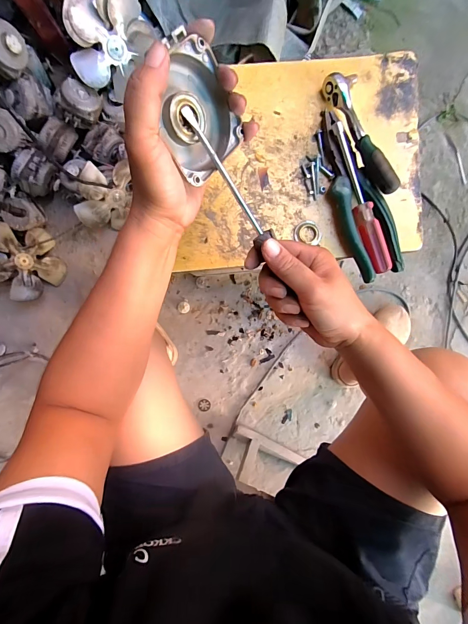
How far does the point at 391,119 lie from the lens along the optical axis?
1.241 feet

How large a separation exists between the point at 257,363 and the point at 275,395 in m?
0.10

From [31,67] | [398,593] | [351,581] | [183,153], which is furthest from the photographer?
[31,67]

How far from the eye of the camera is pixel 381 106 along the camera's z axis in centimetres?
37.7

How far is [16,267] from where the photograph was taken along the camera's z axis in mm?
734

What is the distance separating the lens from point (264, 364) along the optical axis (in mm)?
819

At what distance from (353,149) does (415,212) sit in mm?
112

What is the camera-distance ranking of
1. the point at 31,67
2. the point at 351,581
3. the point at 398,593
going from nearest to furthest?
1. the point at 351,581
2. the point at 398,593
3. the point at 31,67

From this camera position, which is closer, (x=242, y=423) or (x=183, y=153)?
(x=183, y=153)

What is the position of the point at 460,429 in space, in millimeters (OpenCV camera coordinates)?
(201, 105, 276)

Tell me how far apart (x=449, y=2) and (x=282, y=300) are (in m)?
1.11

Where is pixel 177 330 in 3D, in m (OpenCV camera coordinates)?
(-0.150, 0.049, 0.823)

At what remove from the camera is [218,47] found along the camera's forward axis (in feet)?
2.09

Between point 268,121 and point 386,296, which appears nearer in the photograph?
point 268,121

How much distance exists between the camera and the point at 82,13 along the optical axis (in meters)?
0.60

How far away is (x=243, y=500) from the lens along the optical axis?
0.39 meters

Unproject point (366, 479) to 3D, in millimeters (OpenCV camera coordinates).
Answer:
(162, 206, 381)

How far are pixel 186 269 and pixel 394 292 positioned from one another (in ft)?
2.16

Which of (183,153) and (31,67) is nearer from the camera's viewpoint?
(183,153)

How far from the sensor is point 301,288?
0.883 ft

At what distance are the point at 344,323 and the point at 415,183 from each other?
238 mm

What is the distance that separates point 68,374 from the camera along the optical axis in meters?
0.27

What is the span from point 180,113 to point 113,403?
260 millimetres
